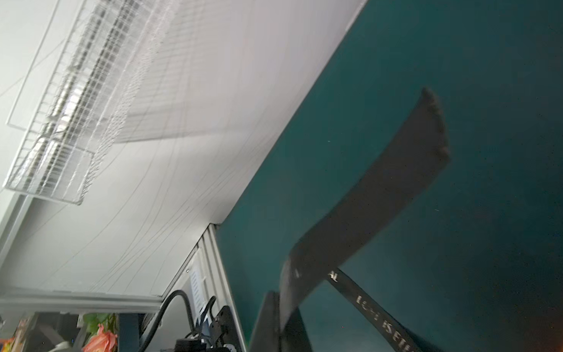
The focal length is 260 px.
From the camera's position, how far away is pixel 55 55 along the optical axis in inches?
15.20

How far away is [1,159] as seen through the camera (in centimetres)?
42.9

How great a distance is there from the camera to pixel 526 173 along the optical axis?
0.960 feet

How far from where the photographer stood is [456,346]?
29.1 centimetres

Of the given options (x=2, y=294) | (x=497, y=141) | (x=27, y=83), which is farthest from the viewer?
(x=2, y=294)

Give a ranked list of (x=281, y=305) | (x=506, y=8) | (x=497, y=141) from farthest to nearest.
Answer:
1. (x=506, y=8)
2. (x=497, y=141)
3. (x=281, y=305)

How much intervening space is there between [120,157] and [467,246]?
0.599 meters

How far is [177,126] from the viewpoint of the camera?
0.539 meters

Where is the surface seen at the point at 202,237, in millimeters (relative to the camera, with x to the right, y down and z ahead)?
(-222, 160, 728)

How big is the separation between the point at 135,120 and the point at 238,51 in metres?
0.245

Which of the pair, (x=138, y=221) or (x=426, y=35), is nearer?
(x=426, y=35)

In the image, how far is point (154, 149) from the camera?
21.39 inches

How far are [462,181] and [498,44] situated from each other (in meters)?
0.187

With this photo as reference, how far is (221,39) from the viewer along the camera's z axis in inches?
19.22

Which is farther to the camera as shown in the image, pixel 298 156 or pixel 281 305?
pixel 298 156

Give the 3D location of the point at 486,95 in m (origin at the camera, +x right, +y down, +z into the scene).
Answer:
(0.267, -0.099, 0.341)

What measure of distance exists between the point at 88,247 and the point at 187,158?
0.307m

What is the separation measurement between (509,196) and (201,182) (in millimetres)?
564

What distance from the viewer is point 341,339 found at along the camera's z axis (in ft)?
1.234

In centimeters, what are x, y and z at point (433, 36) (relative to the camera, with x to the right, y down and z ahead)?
(24.8, -21.5, 41.9)

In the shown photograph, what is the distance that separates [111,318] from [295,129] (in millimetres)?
790

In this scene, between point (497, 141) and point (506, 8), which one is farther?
point (506, 8)

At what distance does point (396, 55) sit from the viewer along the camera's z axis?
0.458m
